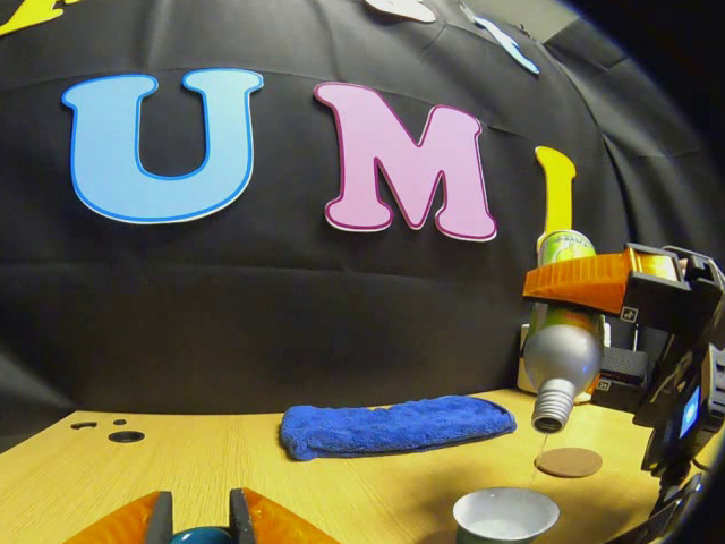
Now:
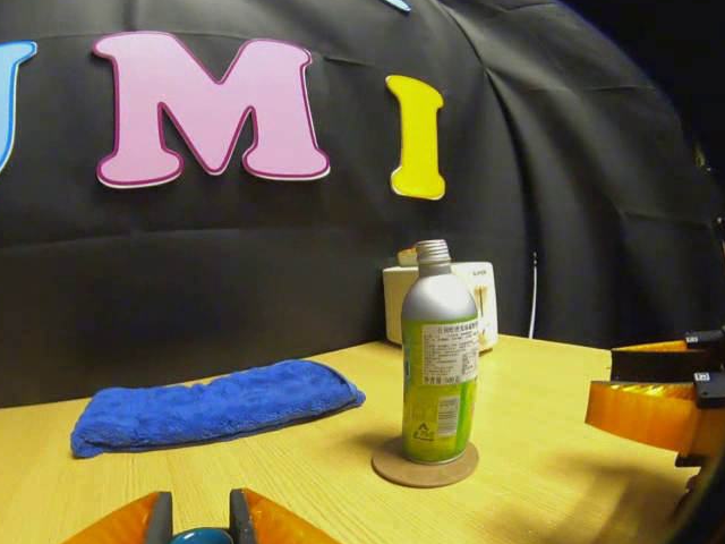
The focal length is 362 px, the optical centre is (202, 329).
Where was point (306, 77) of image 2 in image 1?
[479, 146]
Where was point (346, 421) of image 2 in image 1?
[506, 442]
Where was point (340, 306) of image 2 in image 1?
[484, 355]
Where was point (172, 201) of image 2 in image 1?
[380, 247]
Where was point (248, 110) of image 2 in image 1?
[440, 174]
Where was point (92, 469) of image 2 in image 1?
[316, 470]
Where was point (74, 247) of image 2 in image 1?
[297, 275]
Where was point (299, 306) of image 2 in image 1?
[460, 350]
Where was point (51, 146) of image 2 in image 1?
[285, 180]
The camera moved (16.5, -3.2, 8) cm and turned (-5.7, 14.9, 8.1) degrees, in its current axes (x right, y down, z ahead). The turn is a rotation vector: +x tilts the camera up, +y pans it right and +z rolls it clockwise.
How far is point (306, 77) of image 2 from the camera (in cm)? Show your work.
Same point in image 1: (479, 146)
Lens distortion: too large to triangulate
Depth by eye ≈ 45.3 cm
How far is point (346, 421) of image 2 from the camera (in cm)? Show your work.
Same point in image 1: (506, 442)
Lens distortion: too large to triangulate
Depth by eye ≈ 36.6 cm
